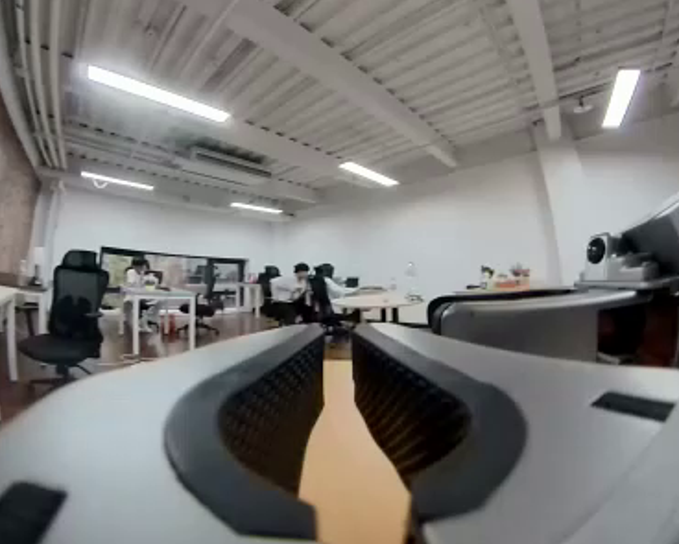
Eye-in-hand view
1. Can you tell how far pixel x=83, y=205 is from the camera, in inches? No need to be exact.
The camera is 131 inches from pixel x=83, y=205.
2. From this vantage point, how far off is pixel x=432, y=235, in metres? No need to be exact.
4.23 metres.
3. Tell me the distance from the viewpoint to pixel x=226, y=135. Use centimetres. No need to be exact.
Estimated at 279 centimetres.
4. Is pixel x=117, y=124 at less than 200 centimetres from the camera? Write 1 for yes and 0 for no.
0
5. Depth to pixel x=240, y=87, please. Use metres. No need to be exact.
Depth: 2.23 metres.
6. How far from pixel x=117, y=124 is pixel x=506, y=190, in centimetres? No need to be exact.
Estimated: 545 centimetres.
